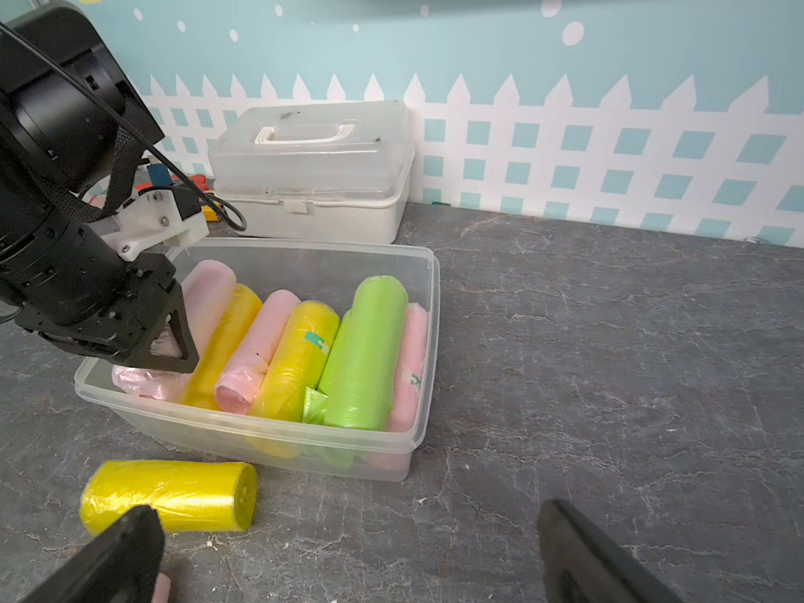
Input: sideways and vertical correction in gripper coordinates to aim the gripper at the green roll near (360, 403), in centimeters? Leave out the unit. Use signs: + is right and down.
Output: [0.9, 9.6]
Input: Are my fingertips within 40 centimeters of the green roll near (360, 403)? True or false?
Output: true
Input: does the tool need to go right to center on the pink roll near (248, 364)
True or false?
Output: false
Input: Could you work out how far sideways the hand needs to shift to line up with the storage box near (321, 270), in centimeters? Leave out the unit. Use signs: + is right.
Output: -3.1
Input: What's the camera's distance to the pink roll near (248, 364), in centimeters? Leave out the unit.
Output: 36.2
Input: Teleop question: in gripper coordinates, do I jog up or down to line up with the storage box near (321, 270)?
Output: down
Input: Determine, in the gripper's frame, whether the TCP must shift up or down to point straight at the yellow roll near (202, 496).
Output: down
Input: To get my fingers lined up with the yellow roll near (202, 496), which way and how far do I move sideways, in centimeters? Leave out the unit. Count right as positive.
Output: -11.3
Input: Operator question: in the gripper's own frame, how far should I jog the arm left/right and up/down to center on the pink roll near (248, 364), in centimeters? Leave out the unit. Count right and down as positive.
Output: [-9.4, 11.2]
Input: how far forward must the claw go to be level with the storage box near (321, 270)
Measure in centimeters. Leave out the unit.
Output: 35.1
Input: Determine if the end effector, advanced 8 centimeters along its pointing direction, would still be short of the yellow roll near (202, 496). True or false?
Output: true
